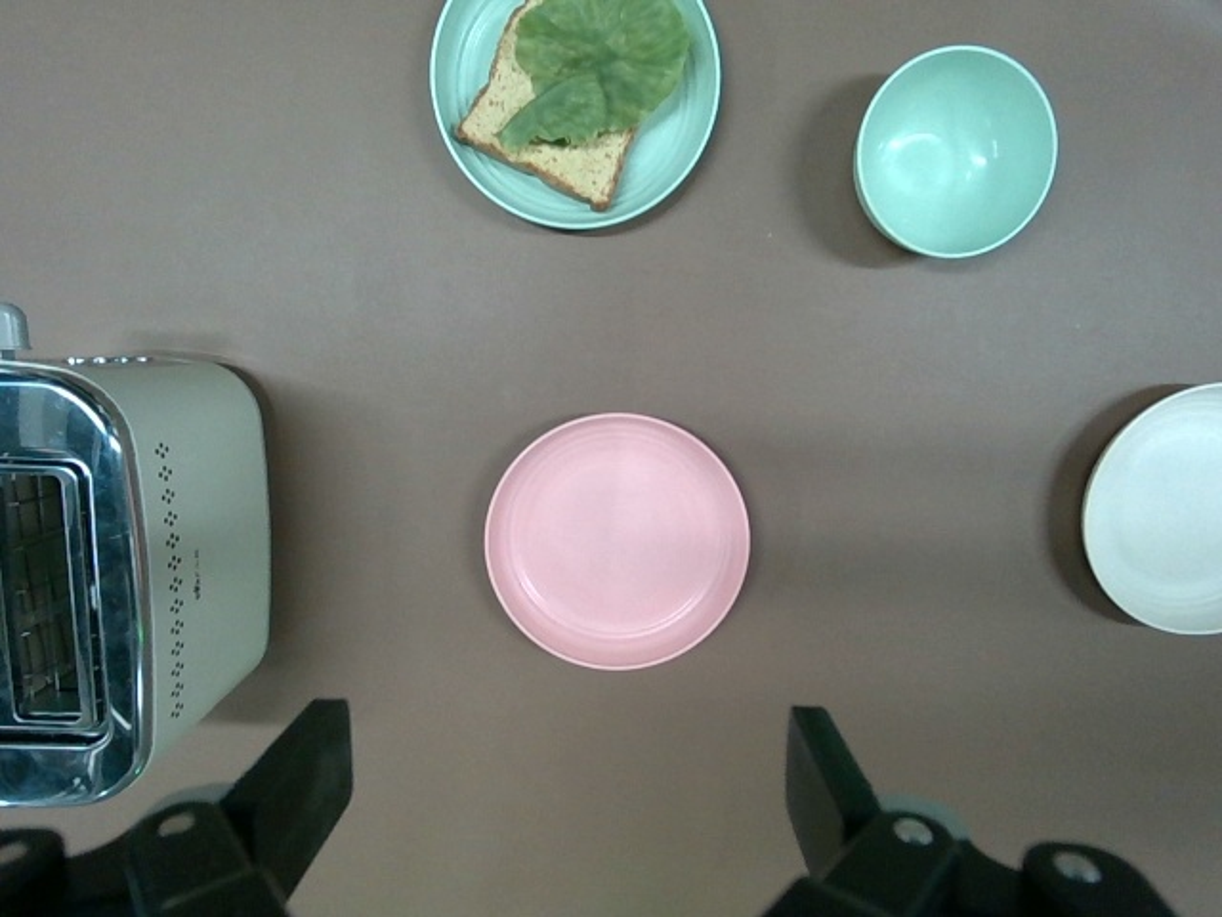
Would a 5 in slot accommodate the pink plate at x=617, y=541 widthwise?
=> No
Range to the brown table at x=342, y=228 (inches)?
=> Roughly 21 in.
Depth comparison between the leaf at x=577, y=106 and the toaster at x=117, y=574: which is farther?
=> The leaf.
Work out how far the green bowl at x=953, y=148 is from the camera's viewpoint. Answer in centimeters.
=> I'd say 53 cm.
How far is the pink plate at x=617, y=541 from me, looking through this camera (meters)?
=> I'd estimate 0.58 m.
